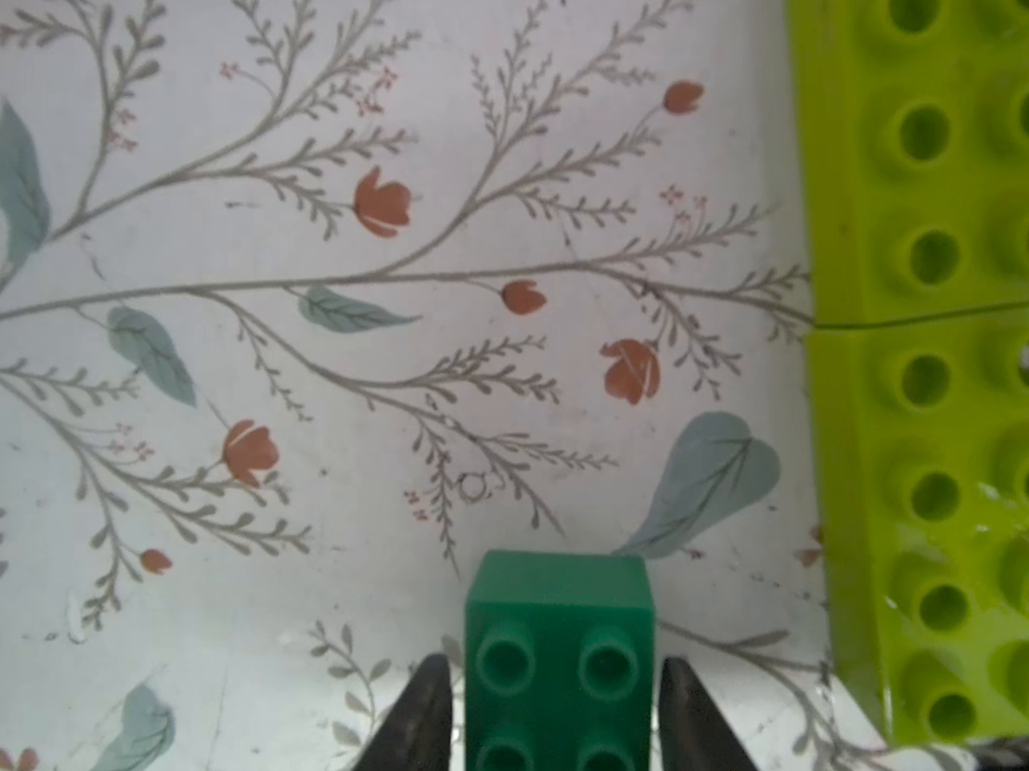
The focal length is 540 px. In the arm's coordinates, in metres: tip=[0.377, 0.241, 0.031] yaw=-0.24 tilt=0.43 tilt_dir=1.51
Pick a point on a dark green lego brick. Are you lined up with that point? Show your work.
Dark green lego brick: pixel (558, 714)
Spot straight below the gripper: (559, 691)
Gap right in the image ≈ 0.001 m
Gap up in the image ≈ 0.003 m
Image right, in the arm's axes = (cos(yaw), sin(yaw)) = (cos(-0.24), sin(-0.24)) = (0.971, -0.238)
Image up, in the arm's axes = (-sin(yaw), cos(yaw)) = (0.238, 0.971)
Move = gap right × image right + gap up × image up = 0.001 × (0.971, -0.238) + 0.003 × (0.238, 0.971) = (0.002, 0.003) m
Target = tip + move = (0.377, 0.241) + (0.002, 0.003) = (0.379, 0.244) m
Distance to move = √(0.002² + 0.003²) = 0.004 m
Lined up (within 0.02 m)? 0.004 < 0.02, so yes
